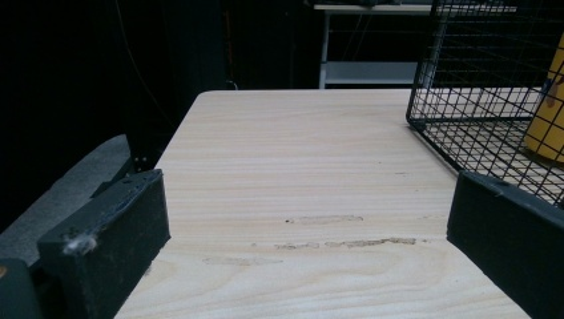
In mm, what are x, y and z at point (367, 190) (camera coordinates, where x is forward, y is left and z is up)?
(246, -73, -26)

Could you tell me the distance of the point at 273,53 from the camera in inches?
79.42

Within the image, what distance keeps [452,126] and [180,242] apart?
338mm

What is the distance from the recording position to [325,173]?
26.8cm

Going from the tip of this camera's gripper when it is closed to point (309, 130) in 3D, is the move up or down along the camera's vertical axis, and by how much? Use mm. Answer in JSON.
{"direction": "up", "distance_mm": 42}

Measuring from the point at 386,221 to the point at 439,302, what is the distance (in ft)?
0.21

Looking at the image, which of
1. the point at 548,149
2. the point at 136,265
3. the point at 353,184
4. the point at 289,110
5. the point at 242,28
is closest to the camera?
the point at 136,265

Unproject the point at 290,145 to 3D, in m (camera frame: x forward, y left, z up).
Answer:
(0.316, -0.009, 0.016)

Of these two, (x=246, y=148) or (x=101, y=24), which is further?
(x=101, y=24)

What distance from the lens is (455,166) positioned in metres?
0.27

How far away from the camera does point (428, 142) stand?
310 millimetres

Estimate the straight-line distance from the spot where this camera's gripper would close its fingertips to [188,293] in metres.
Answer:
0.10

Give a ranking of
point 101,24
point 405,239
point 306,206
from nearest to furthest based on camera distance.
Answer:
point 405,239, point 306,206, point 101,24

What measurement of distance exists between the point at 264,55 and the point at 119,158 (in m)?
1.15

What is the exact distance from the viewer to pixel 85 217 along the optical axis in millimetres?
61

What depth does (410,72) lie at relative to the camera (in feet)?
6.46

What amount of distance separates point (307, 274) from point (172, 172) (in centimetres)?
16.2

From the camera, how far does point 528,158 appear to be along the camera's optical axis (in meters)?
0.29

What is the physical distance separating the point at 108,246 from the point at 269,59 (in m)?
2.10

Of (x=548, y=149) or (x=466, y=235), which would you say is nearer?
(x=466, y=235)

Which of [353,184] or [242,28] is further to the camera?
[242,28]

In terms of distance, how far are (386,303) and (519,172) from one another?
0.18 m

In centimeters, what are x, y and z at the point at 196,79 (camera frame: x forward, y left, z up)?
(148.3, 44.2, 41.6)

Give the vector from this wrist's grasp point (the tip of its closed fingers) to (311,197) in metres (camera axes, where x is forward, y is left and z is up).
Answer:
(0.123, -0.015, -0.023)

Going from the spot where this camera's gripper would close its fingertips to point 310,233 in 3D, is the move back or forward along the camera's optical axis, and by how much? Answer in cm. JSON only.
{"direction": "forward", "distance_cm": 8.8}

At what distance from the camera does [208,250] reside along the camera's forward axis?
0.19m

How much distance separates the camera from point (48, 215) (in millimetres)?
1222
